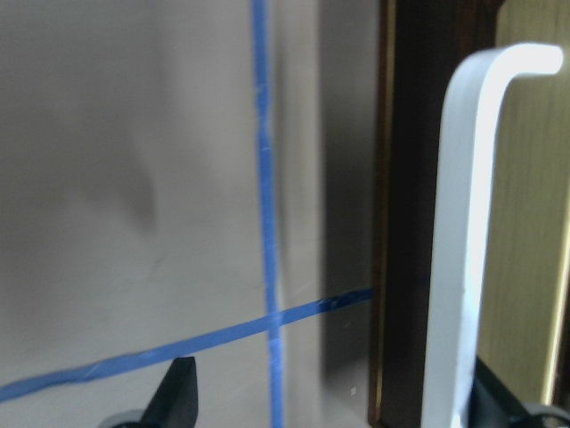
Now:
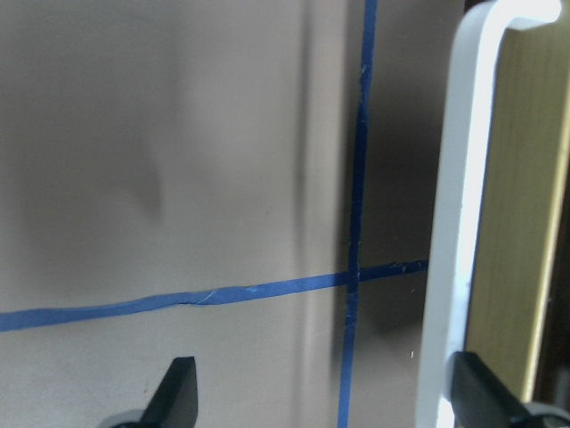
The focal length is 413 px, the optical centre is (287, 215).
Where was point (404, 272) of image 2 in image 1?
[335, 307]
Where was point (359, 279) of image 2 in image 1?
[280, 323]
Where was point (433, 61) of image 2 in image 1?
[348, 73]
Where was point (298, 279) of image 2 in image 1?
[208, 334]
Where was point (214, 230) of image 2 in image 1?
[92, 296]
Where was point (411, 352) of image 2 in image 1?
[352, 389]
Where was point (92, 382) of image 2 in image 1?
out of view
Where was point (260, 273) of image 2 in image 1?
[158, 335]
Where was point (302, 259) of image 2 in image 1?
[210, 312]
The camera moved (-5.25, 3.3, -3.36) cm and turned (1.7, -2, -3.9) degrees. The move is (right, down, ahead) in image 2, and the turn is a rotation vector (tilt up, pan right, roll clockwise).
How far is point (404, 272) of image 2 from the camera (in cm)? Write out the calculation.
Same point in image 1: (335, 307)
Lens distortion: small
Without the rotation = (335, 307) rotated by (-1.7, 2, 3.9) degrees = (343, 324)
Shift in x = 343 − 404 = -61 px
Pixels from centre = 343 − 287 = 56 px
Depth = (focal length × move right − pixels from centre × move ahead) ÷ shift = (413 × (-5.25) − 56 × (-3.36)) ÷ (-61) = (-2168.25 − (-188.16)) ÷ (-61) = -1980.09 ÷ (-61) = 32.5 cm
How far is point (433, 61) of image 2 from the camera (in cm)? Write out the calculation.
Same point in image 1: (348, 73)
Lens distortion: small
Without the rotation = (348, 73) rotated by (-1.7, 2, 3.9) degrees = (371, 91)
Shift in x = 371 − 433 = -62 px
Pixels from centre = 371 − 287 = 84 px
Depth = (focal length × move right − pixels from centre × move ahead) ÷ shift = (413 × (-5.25) − 84 × (-3.36)) ÷ (-62) = (-2168.25 − (-282.24)) ÷ (-62) = -1886.01 ÷ (-62) = 30.4 cm
